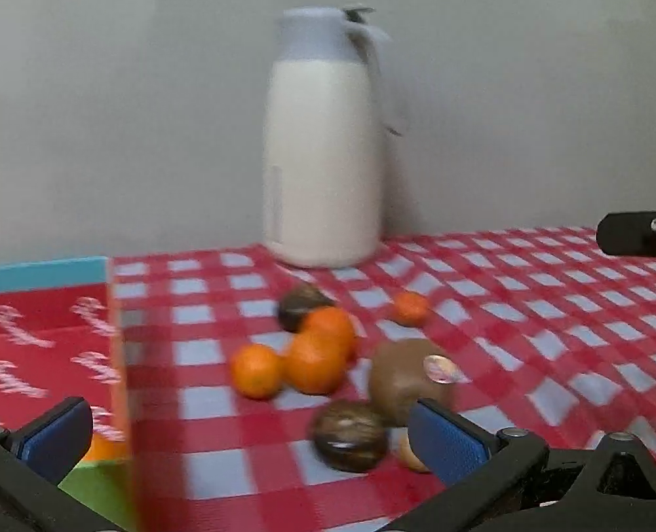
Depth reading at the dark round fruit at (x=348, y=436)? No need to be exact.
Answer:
about 0.22 m
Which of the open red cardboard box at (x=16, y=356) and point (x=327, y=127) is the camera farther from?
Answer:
point (x=327, y=127)
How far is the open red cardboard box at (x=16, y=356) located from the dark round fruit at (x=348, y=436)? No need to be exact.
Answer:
about 0.24 m
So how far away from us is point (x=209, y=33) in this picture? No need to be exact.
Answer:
about 0.50 m
